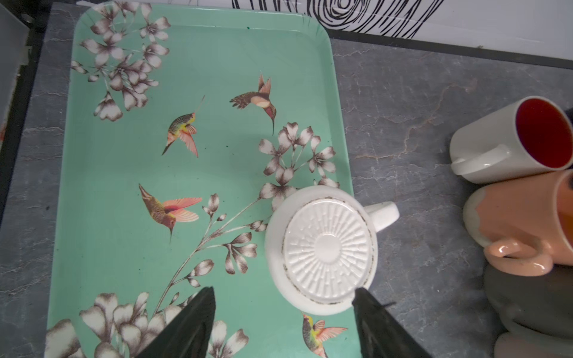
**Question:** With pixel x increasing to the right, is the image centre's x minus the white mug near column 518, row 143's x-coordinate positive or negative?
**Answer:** negative

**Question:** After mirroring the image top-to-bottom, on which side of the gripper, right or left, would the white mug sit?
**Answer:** right

